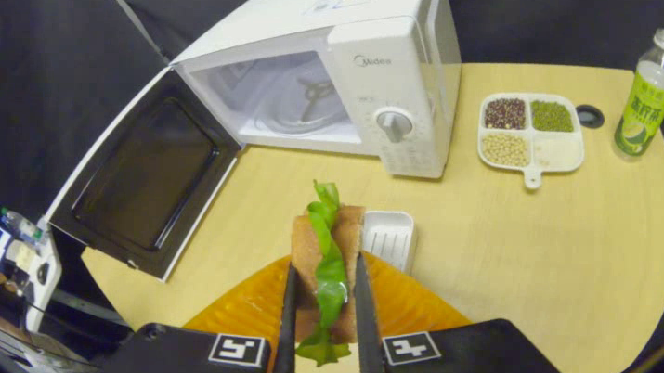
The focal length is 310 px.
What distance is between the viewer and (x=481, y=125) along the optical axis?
41.9cm

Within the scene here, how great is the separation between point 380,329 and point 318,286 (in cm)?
4.4

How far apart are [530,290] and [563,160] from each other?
211mm

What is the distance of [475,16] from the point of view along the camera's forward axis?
1.618 feet

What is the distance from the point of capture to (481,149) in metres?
0.400

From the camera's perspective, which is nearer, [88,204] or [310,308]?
[310,308]

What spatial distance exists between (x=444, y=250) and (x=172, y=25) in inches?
40.54

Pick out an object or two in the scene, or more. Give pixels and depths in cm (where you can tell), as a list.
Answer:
- sandwich (326, 260): 13.2 cm
- white microwave oven (358, 70): 26.8 cm
- light wooden bench (535, 237): 30.9 cm
- green drink bottle (642, 98)

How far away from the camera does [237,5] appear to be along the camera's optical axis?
0.637 metres

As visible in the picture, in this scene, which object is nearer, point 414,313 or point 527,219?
point 414,313

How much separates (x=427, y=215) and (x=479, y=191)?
0.271 ft

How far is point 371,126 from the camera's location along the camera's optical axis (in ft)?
1.107

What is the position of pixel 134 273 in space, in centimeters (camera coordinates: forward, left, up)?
(50.7, 40.8, -23.0)

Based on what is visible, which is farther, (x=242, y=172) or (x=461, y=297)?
(x=242, y=172)

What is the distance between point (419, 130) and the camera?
31.2 cm

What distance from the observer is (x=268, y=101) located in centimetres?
59.6

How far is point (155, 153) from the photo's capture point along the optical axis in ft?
1.435

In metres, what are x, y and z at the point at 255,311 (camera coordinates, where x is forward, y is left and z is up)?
(0.096, 0.026, -0.052)
